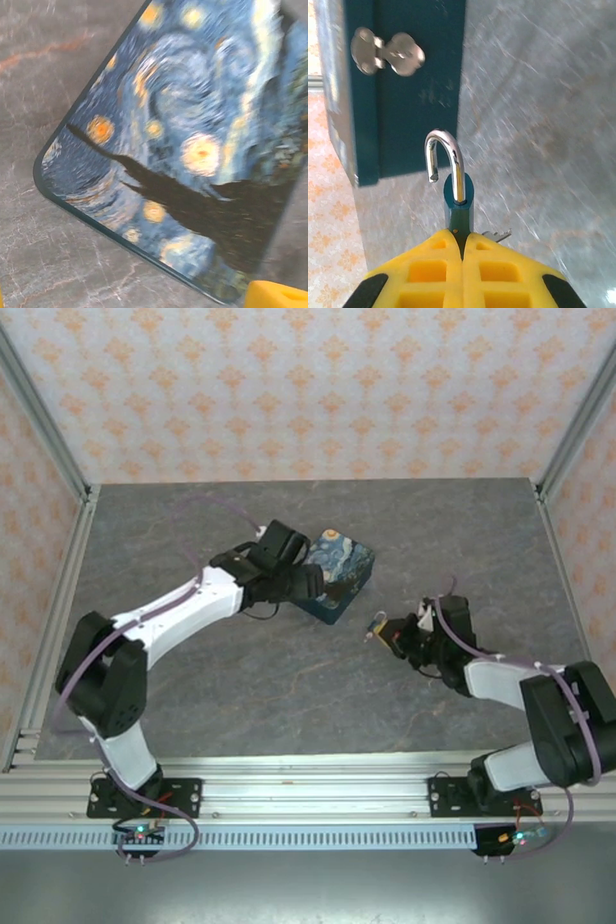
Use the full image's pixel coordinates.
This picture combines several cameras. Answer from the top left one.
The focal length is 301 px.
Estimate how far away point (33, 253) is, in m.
0.201
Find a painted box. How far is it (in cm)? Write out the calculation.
Location: (199, 145)
Opposite edges: (102, 65), (295, 181)
Size in the image = sqrt((295 - 102)**2 + (181 - 65)**2) = 225 px
Real size ~ 12.5 cm
Distance = focal length * real size / size in the image = 301 * 12.5 / 225 = 16.7 cm
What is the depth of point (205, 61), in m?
0.162
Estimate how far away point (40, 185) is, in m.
0.134
